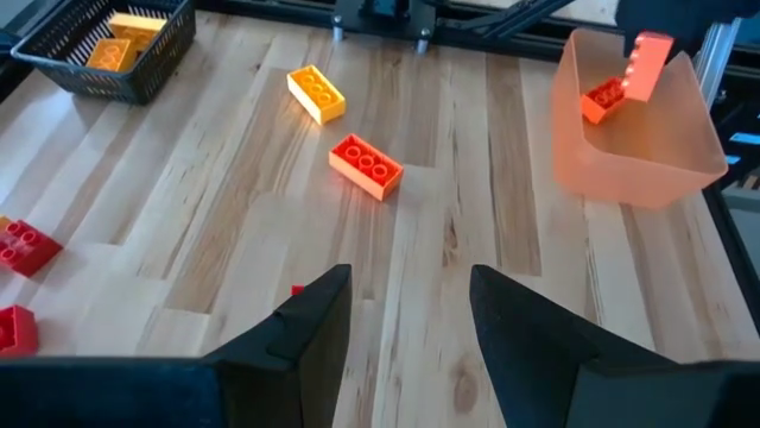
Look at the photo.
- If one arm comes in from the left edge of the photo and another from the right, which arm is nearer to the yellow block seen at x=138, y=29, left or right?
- left
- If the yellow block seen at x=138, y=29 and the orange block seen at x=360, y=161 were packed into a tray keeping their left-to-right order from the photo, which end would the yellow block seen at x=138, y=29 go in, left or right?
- left
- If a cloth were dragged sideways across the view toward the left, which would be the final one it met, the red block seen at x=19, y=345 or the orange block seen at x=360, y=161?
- the red block
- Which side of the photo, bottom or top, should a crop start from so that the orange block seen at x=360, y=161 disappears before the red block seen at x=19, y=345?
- top
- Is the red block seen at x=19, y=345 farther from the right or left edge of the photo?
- right
